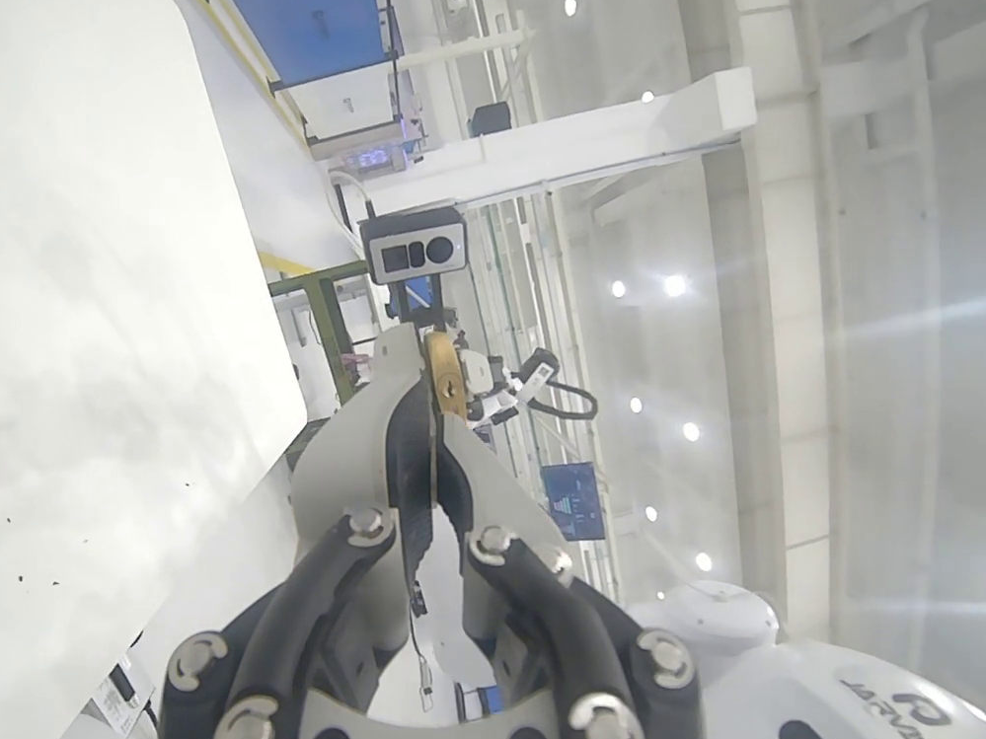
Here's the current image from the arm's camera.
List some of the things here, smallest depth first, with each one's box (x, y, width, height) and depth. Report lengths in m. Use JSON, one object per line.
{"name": "white robot body", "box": [629, 580, 150, 108], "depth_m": 0.497}
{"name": "green metal frame", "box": [268, 260, 100, 145], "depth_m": 1.808}

